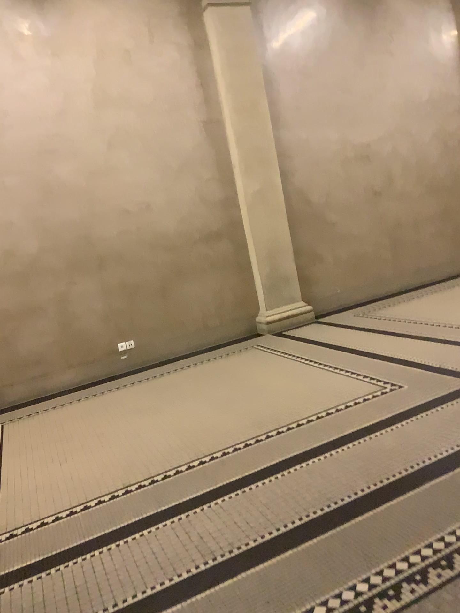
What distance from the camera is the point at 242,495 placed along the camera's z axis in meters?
2.66

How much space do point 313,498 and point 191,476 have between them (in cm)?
81

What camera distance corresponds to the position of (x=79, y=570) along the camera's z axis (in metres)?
2.29

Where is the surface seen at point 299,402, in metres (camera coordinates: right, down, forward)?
(0.54, 0.78, 3.87)

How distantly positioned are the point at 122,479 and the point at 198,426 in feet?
2.61

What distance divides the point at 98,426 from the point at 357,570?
2.71 metres

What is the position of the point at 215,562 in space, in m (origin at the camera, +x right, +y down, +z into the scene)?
(-0.06, 1.11, 2.15)

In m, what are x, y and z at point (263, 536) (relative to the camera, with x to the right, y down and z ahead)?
(0.15, 1.05, 2.27)

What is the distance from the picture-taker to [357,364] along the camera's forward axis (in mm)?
4562

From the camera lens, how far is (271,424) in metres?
3.56

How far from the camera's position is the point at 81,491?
3072 mm

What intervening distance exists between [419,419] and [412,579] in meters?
1.42

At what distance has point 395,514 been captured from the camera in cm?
225

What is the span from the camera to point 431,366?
13.5 feet

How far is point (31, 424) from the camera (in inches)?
181

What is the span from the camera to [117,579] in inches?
85.2
